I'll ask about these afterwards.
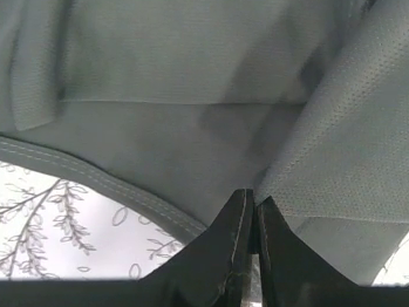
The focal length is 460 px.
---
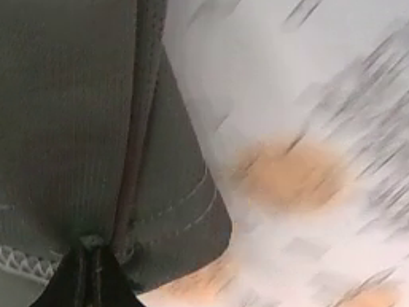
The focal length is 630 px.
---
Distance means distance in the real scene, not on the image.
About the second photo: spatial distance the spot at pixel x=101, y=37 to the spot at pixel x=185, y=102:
22 millimeters
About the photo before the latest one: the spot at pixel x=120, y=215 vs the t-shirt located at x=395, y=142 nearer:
The t-shirt located at x=395, y=142
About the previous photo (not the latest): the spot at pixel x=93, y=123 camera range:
190 millimeters
